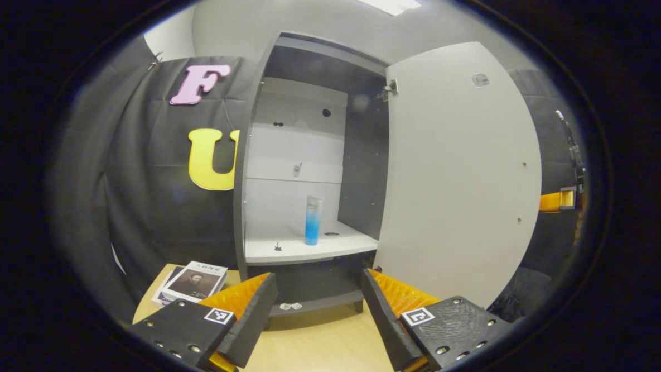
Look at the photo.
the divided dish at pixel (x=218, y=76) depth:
No divided dish in view.
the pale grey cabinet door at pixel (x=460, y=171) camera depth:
28.2 cm.
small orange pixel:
Not visible.
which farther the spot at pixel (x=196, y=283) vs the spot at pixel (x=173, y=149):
The spot at pixel (x=173, y=149).
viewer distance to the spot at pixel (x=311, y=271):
60.5 cm.
